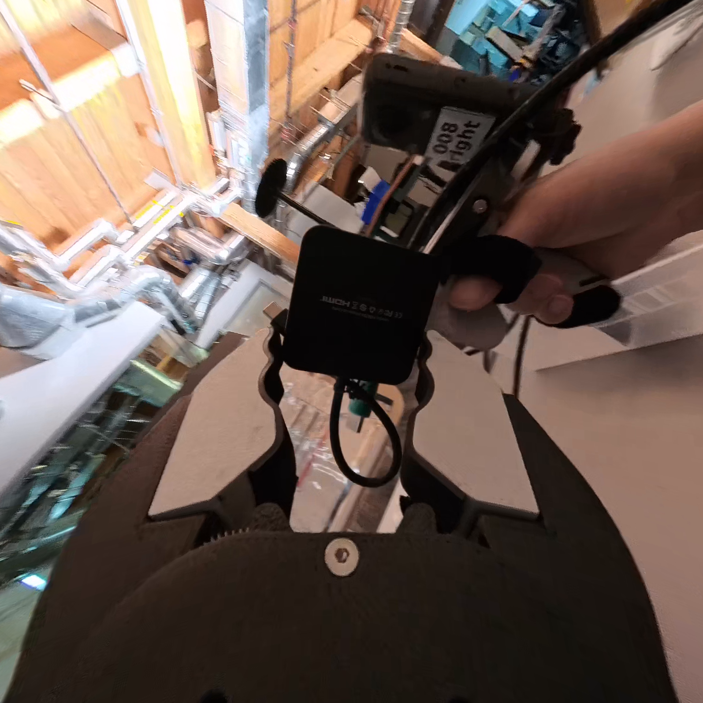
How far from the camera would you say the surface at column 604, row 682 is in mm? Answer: Approximately 38 millimetres.
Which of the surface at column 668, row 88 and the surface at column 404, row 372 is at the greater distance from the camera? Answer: Probably the surface at column 668, row 88.
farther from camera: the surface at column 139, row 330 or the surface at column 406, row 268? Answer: The surface at column 139, row 330 is the more distant one.
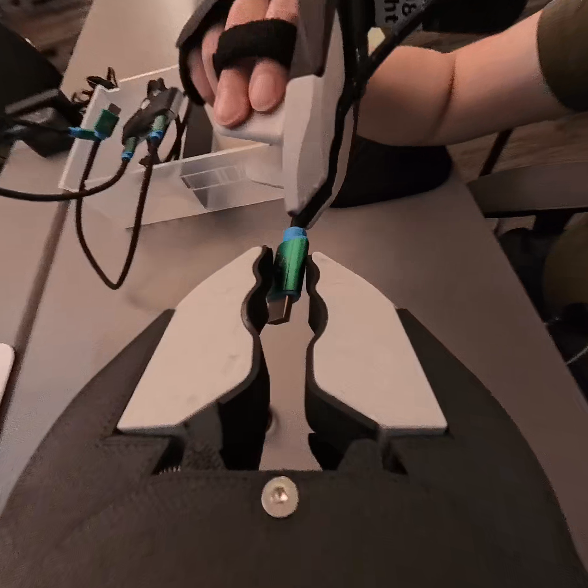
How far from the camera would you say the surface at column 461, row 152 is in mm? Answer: Approximately 1275 millimetres.
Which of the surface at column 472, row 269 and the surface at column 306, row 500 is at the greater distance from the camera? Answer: Probably the surface at column 472, row 269.
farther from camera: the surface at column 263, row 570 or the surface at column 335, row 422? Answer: The surface at column 335, row 422 is the more distant one.
